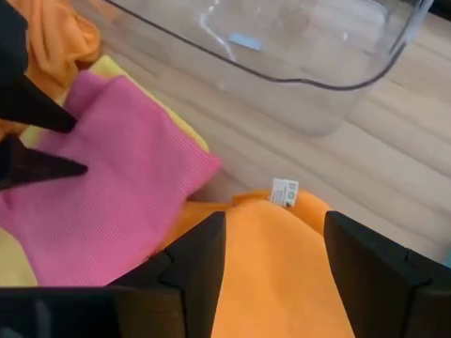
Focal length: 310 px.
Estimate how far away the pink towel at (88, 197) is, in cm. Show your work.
True size ≈ 15.4 cm
Opposite edges: (33, 268), (160, 108)
Size in the image = √((160 − 33)² + (268 − 108)²) = 204 px
Depth = focal length × true size / size in the image = 310 × 15.4 / 204 = 23.4 cm
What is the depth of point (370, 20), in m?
0.29
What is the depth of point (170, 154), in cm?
23.0
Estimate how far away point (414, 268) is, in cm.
6.6
